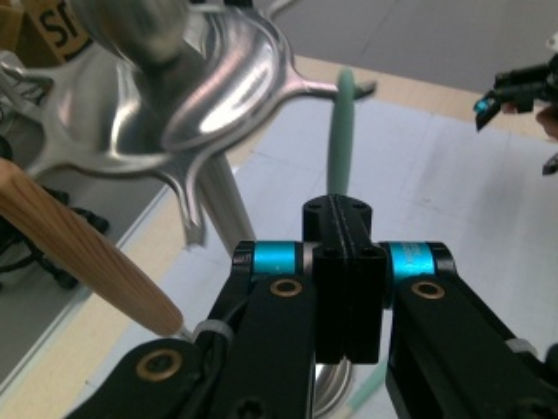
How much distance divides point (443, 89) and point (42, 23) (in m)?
1.359

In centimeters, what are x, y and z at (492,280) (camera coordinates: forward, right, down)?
(46.5, 27.1, 9.0)

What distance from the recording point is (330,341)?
0.088 m

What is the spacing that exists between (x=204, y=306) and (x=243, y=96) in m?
0.420

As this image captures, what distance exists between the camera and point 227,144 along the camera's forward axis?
11.3 centimetres

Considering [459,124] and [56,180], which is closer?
[459,124]

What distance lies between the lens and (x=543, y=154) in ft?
1.854

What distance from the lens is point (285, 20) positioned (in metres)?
2.010

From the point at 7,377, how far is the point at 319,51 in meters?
1.729

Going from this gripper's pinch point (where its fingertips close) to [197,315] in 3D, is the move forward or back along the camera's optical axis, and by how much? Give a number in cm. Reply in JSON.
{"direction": "forward", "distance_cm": 37.7}

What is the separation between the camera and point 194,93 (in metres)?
0.119

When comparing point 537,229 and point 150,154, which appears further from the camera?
point 537,229

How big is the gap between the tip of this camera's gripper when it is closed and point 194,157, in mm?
47

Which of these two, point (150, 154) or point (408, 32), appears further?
point (408, 32)

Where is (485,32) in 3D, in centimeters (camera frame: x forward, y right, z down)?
(174.7, 98.5, -84.4)

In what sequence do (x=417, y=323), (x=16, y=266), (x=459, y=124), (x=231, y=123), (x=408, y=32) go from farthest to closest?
(x=408, y=32), (x=16, y=266), (x=459, y=124), (x=231, y=123), (x=417, y=323)

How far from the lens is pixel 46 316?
121.4 centimetres

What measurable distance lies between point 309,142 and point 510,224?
0.327 metres

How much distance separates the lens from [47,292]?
1264mm

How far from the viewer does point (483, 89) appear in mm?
1528

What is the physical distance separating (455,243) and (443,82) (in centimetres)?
131.0

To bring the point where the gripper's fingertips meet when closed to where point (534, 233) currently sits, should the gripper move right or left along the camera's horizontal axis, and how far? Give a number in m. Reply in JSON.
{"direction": "right", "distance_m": 0.331}

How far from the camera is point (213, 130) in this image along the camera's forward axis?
11.3cm

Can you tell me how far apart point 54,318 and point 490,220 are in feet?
4.116

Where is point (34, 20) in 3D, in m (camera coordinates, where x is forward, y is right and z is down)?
(1.312, -0.828, -0.641)

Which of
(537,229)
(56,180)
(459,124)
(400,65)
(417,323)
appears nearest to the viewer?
(417,323)

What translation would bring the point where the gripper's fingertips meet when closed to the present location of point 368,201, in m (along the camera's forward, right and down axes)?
(0.442, 0.118, -0.019)
